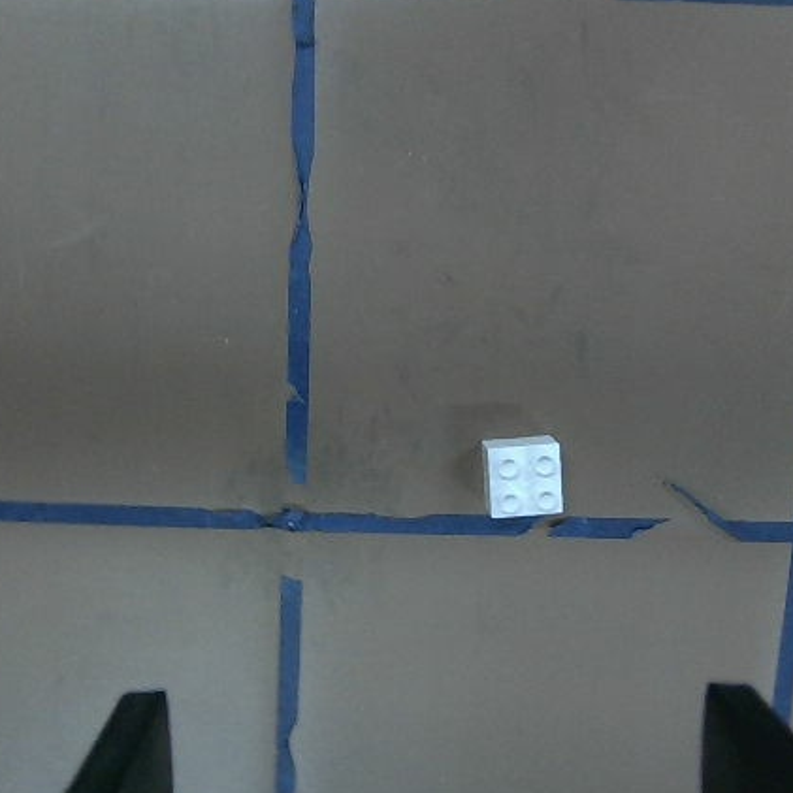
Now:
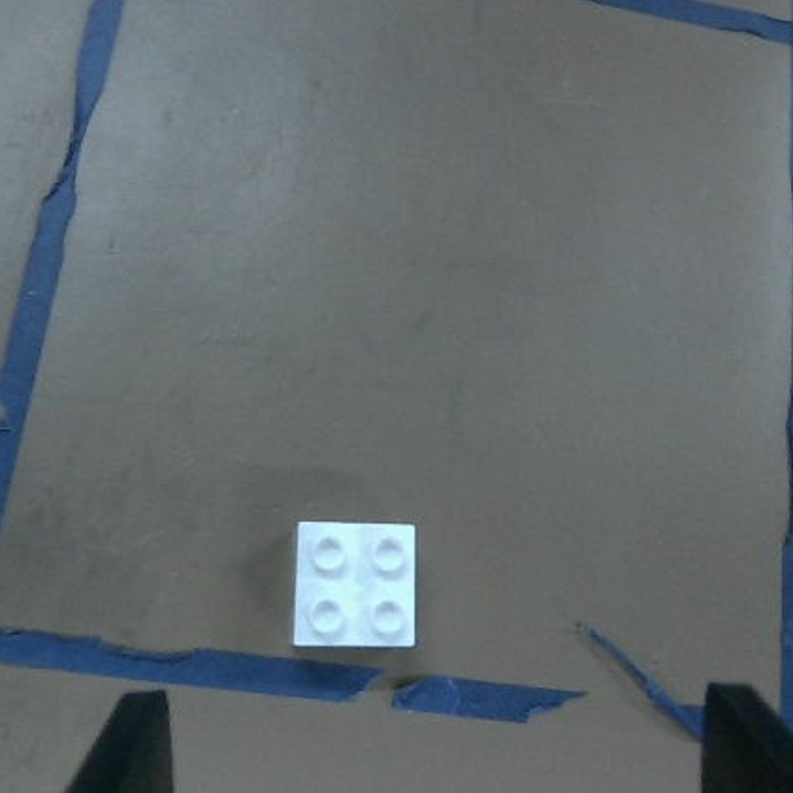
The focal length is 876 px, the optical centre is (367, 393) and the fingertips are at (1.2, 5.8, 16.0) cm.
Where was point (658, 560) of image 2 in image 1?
[719, 435]
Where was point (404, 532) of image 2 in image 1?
[553, 449]
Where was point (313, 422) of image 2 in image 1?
[487, 373]
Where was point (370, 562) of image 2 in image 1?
[533, 469]
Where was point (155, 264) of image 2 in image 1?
[370, 281]
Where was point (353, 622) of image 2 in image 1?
[526, 504]
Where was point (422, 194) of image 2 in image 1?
[550, 196]
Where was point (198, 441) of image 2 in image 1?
[416, 394]
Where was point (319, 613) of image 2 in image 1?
[505, 500]
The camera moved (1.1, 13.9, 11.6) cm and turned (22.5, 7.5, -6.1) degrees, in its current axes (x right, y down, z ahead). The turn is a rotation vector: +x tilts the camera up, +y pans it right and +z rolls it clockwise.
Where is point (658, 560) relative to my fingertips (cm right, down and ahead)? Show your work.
Match in image 1: (719, 435)
Lens distortion: small
With the camera's turn undone = (719, 435) rotated by (-22.5, -7.5, 6.1) degrees = (595, 831)
Shift in y = 831 - 560 = 271 px
Pixels from centre = 831 - 393 = 438 px
Depth = (focal length · move down - pixels from centre · move ahead) / shift = (876 · 13.9 - 438 · 11.6) / 271 = (12176.4 - 5080.8) / 271 = 7095.6 / 271 = 26.2 cm
Right of the camera = (x - centre x) · depth / focal length = (658 - 367) · 26.2 / 876 = 8.7 cm
Down from the camera = (y - centre y) · depth / focal length = (560 - 393) · 26.2 / 876 = 5.0 cm
From the fingertips = (right, down, depth) - fingertips = (8.7, 5.0, 26.2) - (1.2, 5.8, 16.0) = (7.5, -0.8, 10.2) cm
If I closed now, would that point be between the fingertips? no
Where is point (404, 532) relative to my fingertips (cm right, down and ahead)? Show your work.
Match in image 1: (553, 449)
Lens distortion: small
With the camera's turn undone = (553, 449) rotated by (-22.5, -7.5, 6.1) degrees = (422, 834)
Shift in y = 834 - 532 = 302 px
Pixels from centre = 834 - 393 = 441 px
Depth = (focal length · move down - pixels from centre · move ahead) / shift = (876 · 13.9 - 441 · 11.6) / 302 = (12176.4 - 5115.6) / 302 = 7060.8 / 302 = 23.4 cm
Right of the camera = (x - centre x) · depth / focal length = (404 - 367) · 23.4 / 876 = 1.0 cm
Down from the camera = (y - centre y) · depth / focal length = (532 - 393) · 23.4 / 876 = 3.7 cm
From the fingertips = (right, down, depth) - fingertips = (1.0, 3.7, 23.4) - (1.2, 5.8, 16.0) = (-0.2, -2.1, 7.4) cm
If I closed now, would that point be between the fingertips? no
